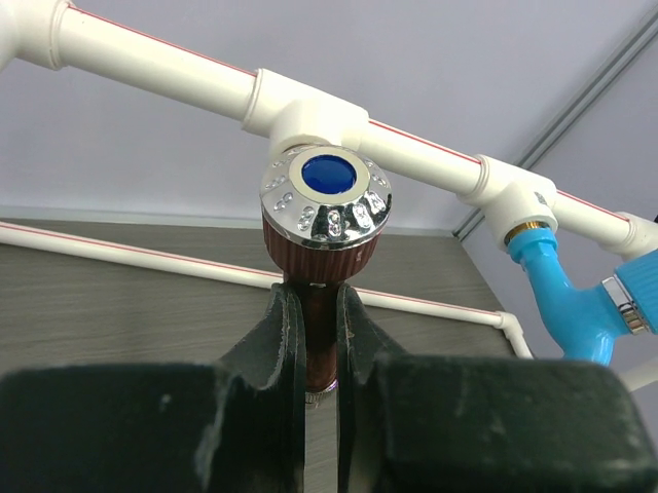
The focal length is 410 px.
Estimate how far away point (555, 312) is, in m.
0.213
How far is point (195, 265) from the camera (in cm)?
57.6
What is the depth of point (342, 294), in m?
0.132
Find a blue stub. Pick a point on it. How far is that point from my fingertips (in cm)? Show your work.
Where the fingertips would meet: at (320, 298), depth ≈ 14.9 cm
Blue stub: at (330, 175), depth ≈ 11.2 cm
Ahead = object depth - fingertip depth = 11.2 - 14.9 = -3.7 cm
Right of the fingertips ≈ 0.3 cm
Down from the fingertips ≈ -3.9 cm
Total distance = sqrt(ahead^2 + right^2 + down^2) = sqrt((-3.7)^2 + 0.3^2 + (-3.9)^2) = 5.4 cm
